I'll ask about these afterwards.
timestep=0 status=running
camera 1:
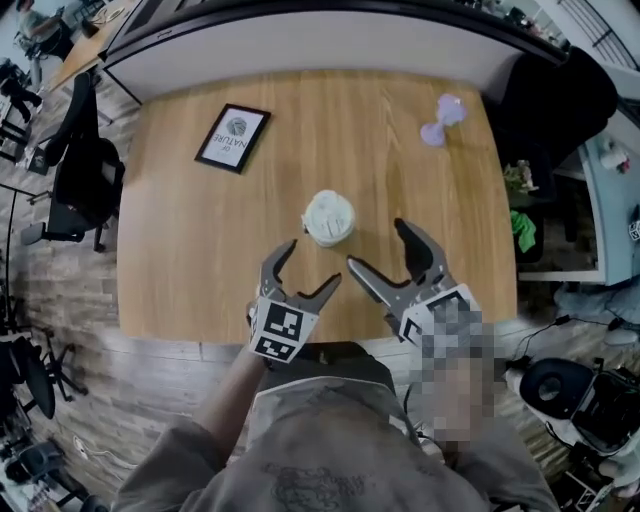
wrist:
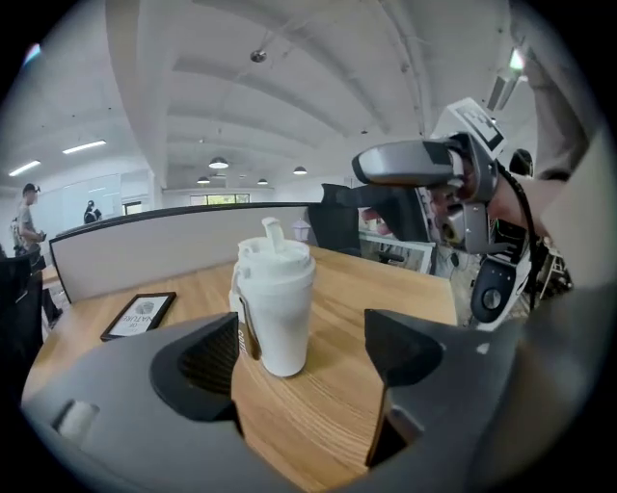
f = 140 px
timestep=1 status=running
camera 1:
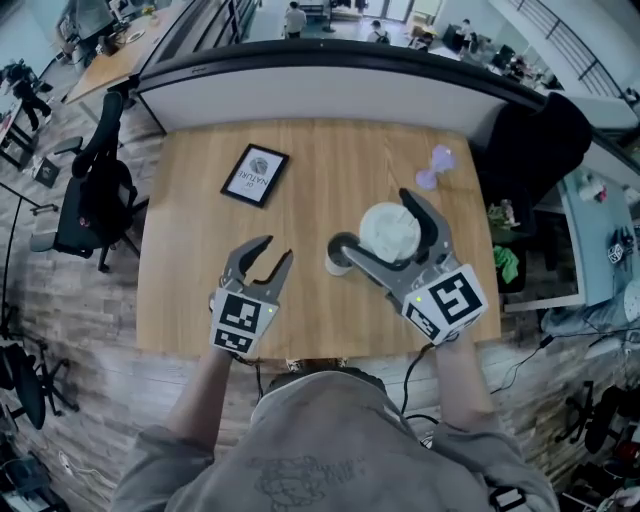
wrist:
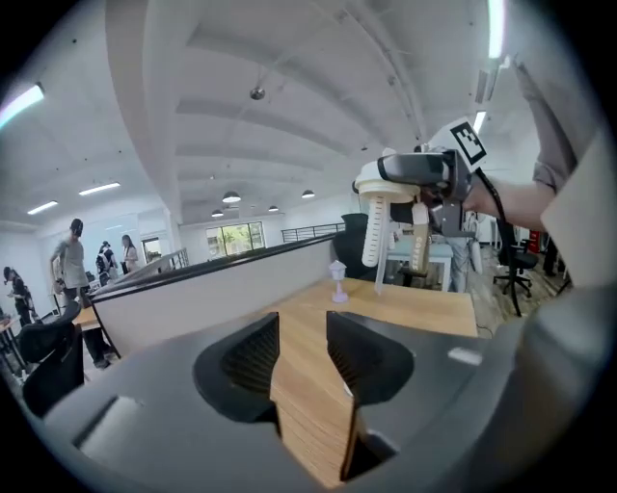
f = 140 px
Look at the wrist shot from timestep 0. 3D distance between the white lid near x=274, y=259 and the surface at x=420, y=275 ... 58.2 centimetres.
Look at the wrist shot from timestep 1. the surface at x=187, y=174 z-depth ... 390.5 centimetres.
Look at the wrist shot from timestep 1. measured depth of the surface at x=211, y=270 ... 54.4 centimetres.
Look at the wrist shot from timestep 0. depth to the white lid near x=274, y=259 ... 13.0 centimetres.
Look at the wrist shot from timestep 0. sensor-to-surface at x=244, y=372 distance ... 17.6 centimetres.
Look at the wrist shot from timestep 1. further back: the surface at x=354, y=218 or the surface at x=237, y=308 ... The surface at x=354, y=218.
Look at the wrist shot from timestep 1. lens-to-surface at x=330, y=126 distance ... 339.2 centimetres.
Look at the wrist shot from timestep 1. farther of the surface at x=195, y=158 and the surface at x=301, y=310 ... The surface at x=195, y=158.
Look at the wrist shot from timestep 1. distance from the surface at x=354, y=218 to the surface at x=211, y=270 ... 103.1 centimetres.
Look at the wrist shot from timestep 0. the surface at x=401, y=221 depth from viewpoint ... 17.3 centimetres.
